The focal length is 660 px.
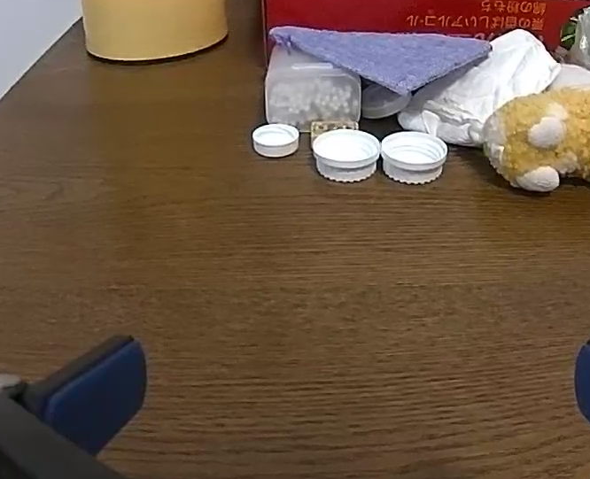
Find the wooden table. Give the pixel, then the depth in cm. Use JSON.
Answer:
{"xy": [274, 275], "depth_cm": 32.7}

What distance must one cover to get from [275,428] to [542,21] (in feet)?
1.393

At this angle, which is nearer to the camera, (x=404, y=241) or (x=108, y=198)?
(x=404, y=241)

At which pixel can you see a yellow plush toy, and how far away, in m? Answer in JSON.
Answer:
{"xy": [566, 134], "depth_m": 0.355}

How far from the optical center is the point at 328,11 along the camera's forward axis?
1.669ft

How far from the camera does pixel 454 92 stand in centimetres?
42.6

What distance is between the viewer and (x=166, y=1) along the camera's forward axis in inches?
21.38

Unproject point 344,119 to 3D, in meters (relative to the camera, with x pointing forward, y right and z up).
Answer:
(0.432, 0.032, 0.079)

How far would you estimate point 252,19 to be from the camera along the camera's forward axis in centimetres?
65.7

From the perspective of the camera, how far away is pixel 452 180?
394 mm

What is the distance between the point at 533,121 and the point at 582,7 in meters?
0.226

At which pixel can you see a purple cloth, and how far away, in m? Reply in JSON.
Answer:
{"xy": [398, 58], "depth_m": 0.428}

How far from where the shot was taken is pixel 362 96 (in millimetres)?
452

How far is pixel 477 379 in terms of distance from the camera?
26.5 cm

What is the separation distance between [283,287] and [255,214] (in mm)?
65

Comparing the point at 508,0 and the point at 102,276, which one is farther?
the point at 508,0

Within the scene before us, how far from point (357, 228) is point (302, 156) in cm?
8.6

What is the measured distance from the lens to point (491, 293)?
12.18 inches

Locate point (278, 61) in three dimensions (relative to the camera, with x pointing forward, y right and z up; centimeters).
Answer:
(44.8, -1.3, 12.4)

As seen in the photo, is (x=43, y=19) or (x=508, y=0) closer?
(x=508, y=0)
